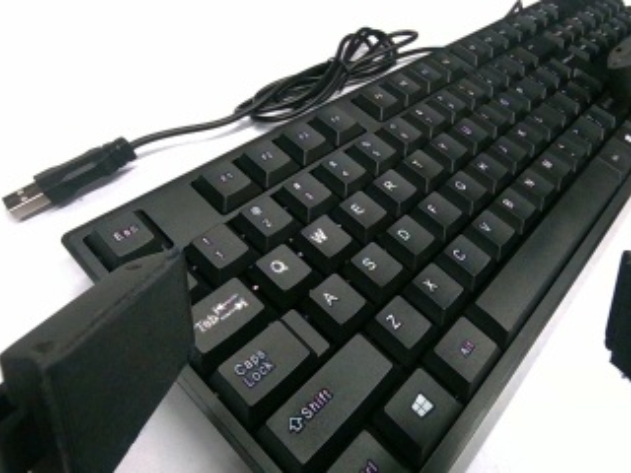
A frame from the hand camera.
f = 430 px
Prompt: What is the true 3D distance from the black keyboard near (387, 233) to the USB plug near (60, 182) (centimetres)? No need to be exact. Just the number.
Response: 12

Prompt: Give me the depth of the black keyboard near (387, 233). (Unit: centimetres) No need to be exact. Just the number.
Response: 15

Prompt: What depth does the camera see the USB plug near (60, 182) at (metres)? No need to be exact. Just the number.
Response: 0.15

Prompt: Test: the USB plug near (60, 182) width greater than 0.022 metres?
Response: No.

